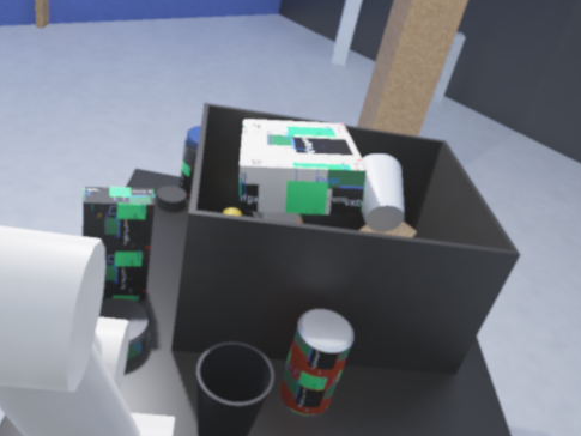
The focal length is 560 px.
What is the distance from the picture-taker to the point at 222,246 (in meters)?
0.643

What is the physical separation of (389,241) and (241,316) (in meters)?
0.209

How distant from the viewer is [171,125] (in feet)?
8.697

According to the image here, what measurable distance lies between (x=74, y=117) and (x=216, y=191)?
1.834m

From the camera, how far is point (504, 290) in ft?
6.925

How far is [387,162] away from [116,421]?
552mm

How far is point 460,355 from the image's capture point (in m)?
0.782

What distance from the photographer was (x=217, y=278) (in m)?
0.671

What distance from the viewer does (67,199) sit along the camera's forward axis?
201.7 centimetres

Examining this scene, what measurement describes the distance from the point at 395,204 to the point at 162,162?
5.754ft

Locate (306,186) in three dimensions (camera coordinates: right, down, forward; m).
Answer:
(0.019, -0.039, 0.686)

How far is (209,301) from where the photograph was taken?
69.1 centimetres

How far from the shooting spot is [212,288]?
67.9 cm

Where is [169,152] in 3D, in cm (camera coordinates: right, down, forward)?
(-52.8, -28.5, 243.5)

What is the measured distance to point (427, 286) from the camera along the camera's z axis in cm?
70.3

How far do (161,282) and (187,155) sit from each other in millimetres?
252

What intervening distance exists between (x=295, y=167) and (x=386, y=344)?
0.899ft

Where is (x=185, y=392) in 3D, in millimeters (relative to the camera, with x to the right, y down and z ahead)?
(-128, 212, 688)
